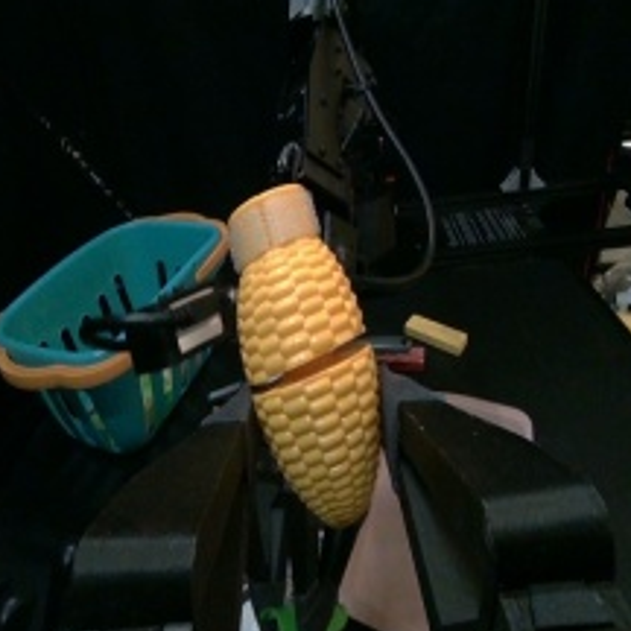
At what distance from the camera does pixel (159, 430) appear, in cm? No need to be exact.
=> Roughly 53 centimeters.
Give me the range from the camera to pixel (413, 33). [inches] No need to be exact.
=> It's 30 inches away.
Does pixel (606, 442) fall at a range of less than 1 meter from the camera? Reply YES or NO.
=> YES
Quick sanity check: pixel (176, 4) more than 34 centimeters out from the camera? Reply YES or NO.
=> YES
